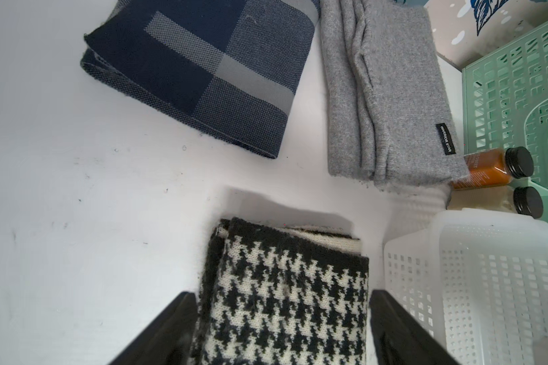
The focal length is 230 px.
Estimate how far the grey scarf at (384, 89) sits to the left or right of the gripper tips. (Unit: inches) right 5.5 inches
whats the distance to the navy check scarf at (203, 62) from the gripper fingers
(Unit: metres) about 0.255 metres
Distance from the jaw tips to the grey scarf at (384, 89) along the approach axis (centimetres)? about 27.0 centimetres
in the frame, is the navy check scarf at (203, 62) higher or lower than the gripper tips higher
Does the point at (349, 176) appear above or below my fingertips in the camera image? above
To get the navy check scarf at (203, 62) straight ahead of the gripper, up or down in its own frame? up
